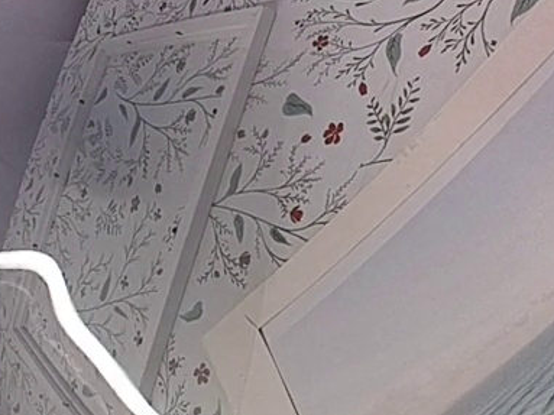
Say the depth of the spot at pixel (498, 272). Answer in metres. 0.234 metres.
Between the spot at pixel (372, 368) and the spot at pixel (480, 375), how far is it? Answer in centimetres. 6.5 centimetres.
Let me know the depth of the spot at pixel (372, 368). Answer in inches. 10.5 inches.
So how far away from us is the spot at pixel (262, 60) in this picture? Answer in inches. 15.9 inches.
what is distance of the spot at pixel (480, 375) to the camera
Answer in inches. 8.8 inches.
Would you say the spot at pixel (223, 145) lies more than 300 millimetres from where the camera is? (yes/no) Yes.
